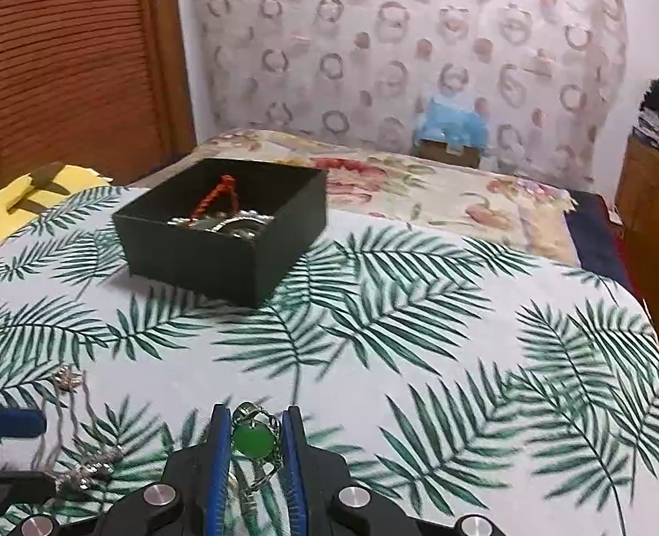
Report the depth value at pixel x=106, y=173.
109.5 cm
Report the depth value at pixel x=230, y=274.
25.6 cm
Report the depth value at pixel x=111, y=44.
97.8 cm
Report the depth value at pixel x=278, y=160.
131.6 cm
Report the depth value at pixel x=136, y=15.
103.6 cm
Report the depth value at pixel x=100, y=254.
33.0 cm
